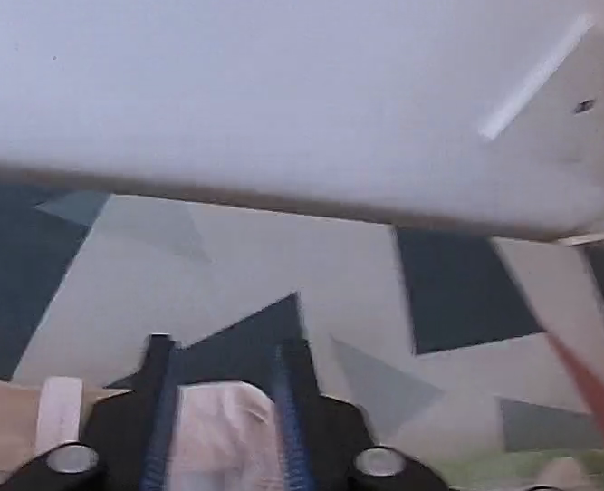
Q1. Please tell me the depth of pixel column 14, row 404 as seen from the camera. A rough figure will do. Reply in plain English.
A1. It's 171 mm away.

Q2. How far do you reckon pixel column 52, row 226 is from pixel column 143, row 79? A rough figure will do. Reply in plain English.
A2. It comes to 84 mm.

Q3. Which object lies further away from the lens, pixel column 420, row 371 or pixel column 558, row 317? Reply in plain English.
A3. Pixel column 558, row 317 is the farther one.

